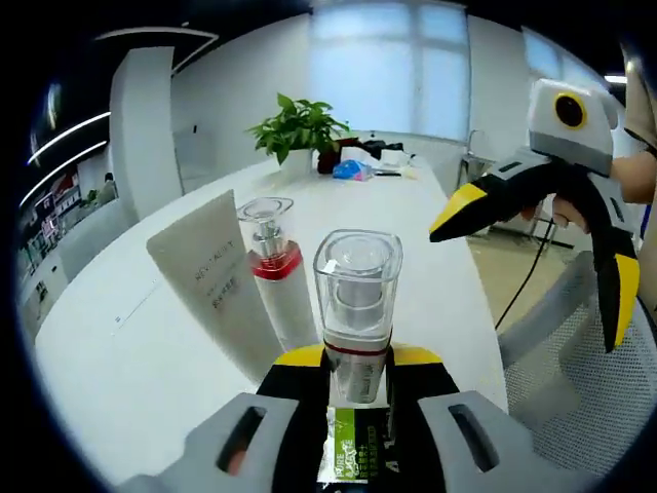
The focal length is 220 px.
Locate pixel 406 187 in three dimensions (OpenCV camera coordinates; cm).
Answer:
(19.9, -23.0, 73.1)

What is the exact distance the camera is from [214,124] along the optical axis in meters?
1.980

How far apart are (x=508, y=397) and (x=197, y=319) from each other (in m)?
0.295

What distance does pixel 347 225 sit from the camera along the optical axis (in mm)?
480

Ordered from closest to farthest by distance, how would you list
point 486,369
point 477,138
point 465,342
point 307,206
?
point 486,369, point 465,342, point 307,206, point 477,138

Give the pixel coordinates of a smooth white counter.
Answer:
(144, 370)

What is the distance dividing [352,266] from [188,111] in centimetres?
347.1

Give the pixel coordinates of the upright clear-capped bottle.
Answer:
(356, 309)

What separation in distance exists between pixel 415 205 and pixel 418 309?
38.2 cm

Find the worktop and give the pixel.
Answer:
(124, 359)

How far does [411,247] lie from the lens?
400mm

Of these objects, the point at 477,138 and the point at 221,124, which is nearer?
the point at 477,138

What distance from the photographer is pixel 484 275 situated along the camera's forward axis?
1551 millimetres

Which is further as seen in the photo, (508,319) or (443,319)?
(508,319)

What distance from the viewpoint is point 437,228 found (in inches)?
4.74

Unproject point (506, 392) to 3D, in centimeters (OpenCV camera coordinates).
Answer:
(17.7, 15.9, 15.7)

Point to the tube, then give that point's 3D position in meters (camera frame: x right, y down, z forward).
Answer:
(211, 277), at (-0.067, 0.012, 0.089)

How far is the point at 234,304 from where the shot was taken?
0.105 m

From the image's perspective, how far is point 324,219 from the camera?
1.671 feet

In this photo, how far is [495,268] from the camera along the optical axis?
1.611 metres

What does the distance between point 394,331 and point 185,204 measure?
2.893ft
